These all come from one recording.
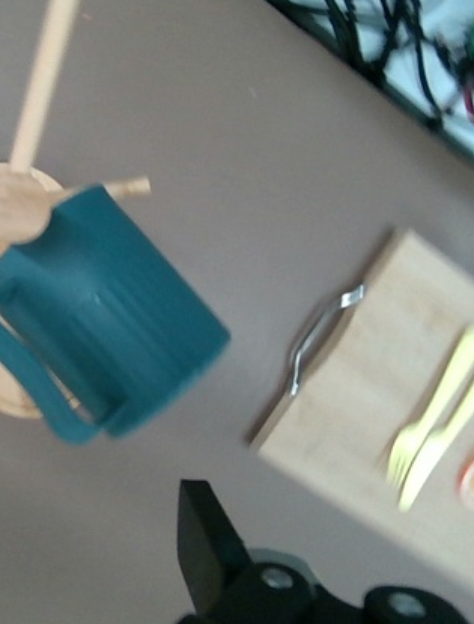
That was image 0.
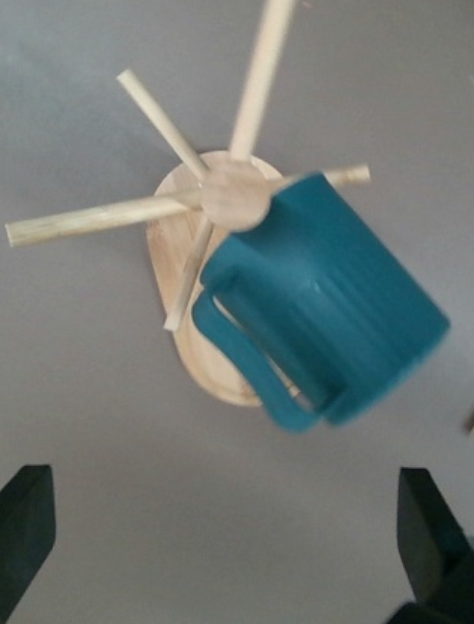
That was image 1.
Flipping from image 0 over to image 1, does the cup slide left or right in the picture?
right
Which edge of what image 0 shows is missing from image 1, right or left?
right
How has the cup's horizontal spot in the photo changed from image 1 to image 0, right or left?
left
